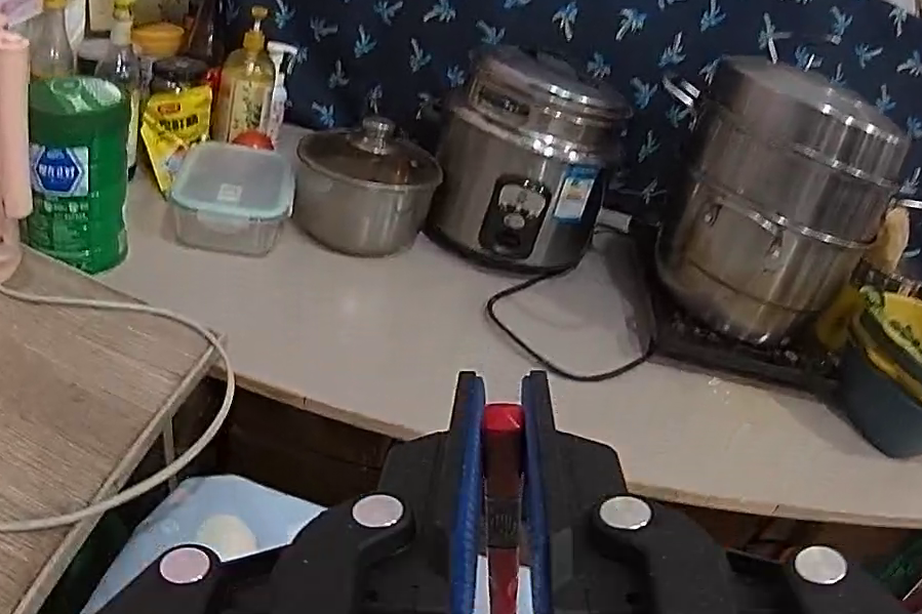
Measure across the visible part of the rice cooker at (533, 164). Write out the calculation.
Actual size: about 22.1 cm
Opposite edges: (441, 136), (604, 186)
Size in pixels = sqrt((604 - 441)^2 + (186 - 136)^2) = 170 px
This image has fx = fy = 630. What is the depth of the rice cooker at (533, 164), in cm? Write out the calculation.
Distance = focal length * actual size / size in pixels = 630 * 22.1 / 170 = 81.9 cm
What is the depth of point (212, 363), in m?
0.50
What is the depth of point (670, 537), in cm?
7.1
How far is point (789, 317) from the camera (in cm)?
73.2
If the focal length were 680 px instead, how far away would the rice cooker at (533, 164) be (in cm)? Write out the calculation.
Distance = focal length * actual size / size in pixels = 680 * 22.1 / 170 = 88.4 cm
